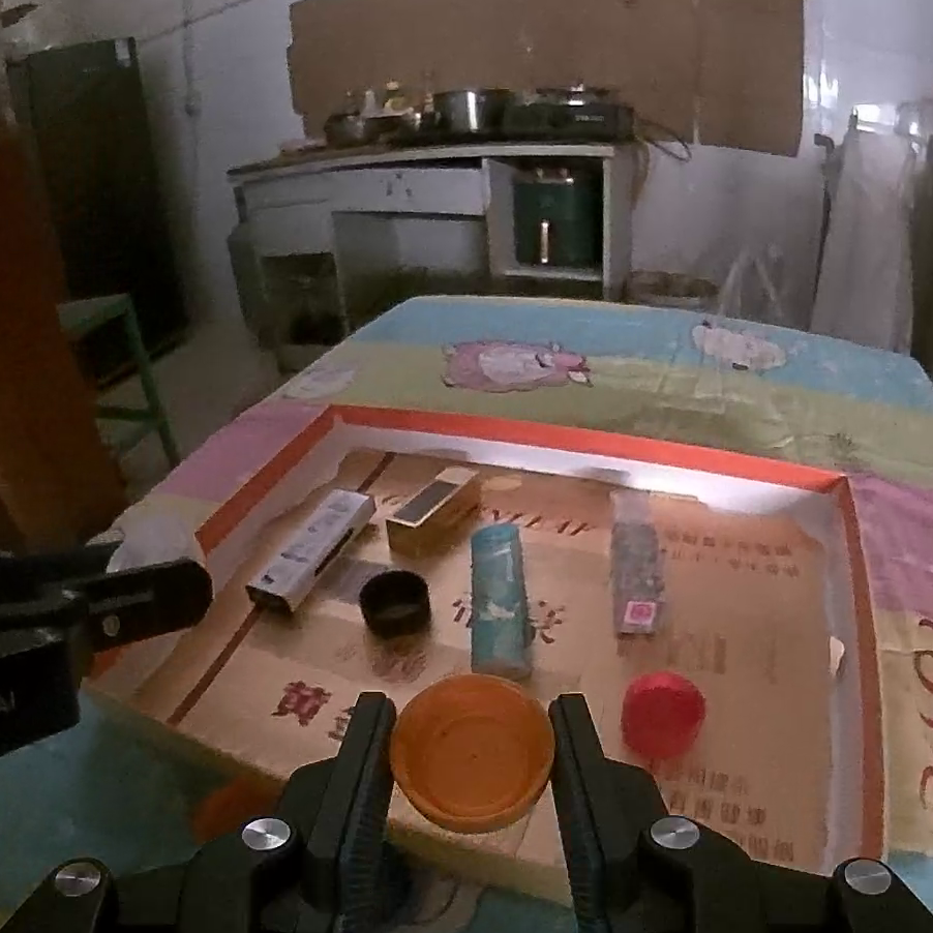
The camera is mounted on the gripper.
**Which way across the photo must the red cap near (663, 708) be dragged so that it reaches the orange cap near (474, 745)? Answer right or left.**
left

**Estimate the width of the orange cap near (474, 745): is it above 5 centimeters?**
no

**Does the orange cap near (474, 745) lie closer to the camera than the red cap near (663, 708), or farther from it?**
closer

